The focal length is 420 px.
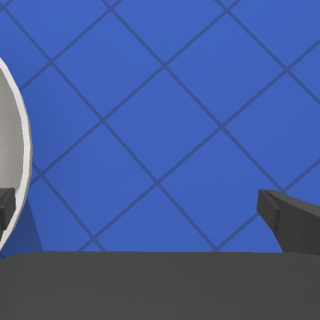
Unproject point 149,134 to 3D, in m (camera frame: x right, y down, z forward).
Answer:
(-0.006, -0.015, 0.241)

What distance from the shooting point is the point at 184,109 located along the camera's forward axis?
9.51 inches

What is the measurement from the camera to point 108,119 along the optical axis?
24.2 cm

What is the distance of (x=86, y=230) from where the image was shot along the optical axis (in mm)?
238

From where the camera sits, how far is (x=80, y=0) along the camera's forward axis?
246 mm

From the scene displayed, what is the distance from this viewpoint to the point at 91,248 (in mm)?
238

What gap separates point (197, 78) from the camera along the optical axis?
242mm

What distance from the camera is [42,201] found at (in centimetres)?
23.9

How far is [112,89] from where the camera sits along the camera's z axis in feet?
0.796

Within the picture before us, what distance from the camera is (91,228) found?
0.238 m
